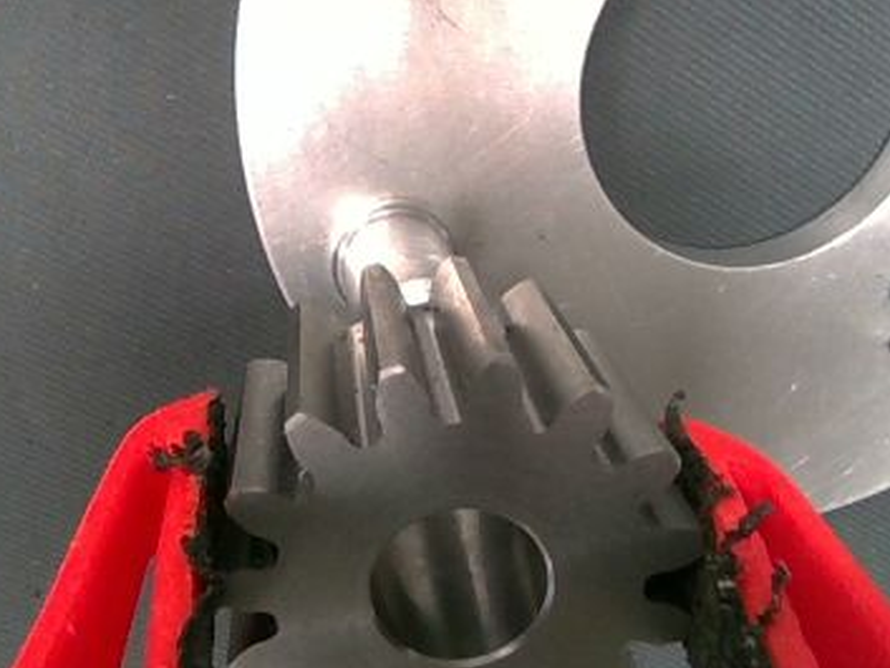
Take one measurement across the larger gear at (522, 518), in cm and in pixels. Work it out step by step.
True span ~ 3.7 cm
Opposite edges: (243, 526), (689, 514)
Apparent span = sqrt((689 - 243)**2 + (526 - 514)**2) = 446 px
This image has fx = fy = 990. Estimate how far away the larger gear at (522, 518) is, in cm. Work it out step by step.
Depth = focal length * true span / apparent span = 990 * 3.7 / 446 = 8.2 cm
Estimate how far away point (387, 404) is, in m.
0.08
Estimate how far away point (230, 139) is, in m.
0.13
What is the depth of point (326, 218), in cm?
13.5
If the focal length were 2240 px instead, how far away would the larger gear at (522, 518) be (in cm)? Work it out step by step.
Depth = focal length * true span / apparent span = 2240 * 3.7 / 446 = 18.6 cm
